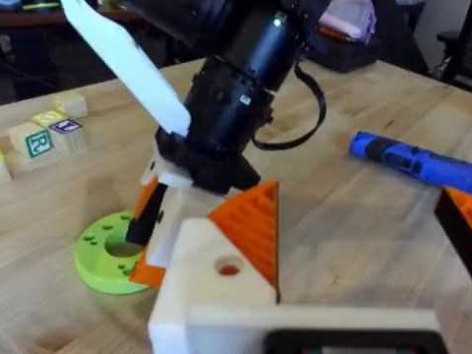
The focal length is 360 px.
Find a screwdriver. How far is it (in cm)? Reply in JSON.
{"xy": [439, 170], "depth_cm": 49.7}
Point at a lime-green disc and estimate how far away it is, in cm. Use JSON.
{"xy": [104, 268], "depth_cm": 31.7}
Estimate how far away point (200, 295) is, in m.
0.10
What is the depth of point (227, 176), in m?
0.25
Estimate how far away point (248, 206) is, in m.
0.15
